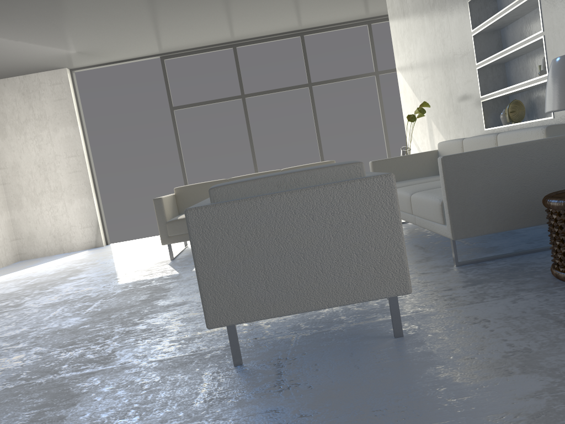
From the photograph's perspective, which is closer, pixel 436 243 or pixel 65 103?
pixel 436 243

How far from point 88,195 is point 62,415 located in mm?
5662

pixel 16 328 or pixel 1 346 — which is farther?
pixel 16 328

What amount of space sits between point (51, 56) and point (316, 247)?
221 inches

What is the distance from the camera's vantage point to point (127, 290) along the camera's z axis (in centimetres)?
349

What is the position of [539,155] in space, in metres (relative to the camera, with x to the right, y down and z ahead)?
(1.32, -0.29, 2.51)

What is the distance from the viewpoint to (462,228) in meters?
2.53

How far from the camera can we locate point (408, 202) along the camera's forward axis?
3.22 metres

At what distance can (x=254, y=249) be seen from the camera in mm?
1717

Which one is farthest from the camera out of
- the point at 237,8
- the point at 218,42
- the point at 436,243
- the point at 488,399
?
the point at 218,42

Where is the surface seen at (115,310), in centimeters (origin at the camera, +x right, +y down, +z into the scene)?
(-101, 59, 295)

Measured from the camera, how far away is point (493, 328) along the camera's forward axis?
5.60 feet

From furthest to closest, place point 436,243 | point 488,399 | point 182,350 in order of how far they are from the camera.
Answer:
point 436,243 → point 182,350 → point 488,399

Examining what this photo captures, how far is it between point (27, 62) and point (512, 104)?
18.4 ft

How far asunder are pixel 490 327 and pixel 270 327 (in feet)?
2.93

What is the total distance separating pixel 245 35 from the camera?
6592 mm

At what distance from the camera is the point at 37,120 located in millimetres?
6726

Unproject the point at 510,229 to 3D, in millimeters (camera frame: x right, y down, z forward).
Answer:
(1181, 93, 2538)

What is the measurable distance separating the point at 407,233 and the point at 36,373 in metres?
2.73

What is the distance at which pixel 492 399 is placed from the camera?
1.26m

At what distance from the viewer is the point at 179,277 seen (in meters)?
3.63

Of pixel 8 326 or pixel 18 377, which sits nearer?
pixel 18 377

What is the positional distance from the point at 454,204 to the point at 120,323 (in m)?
1.87
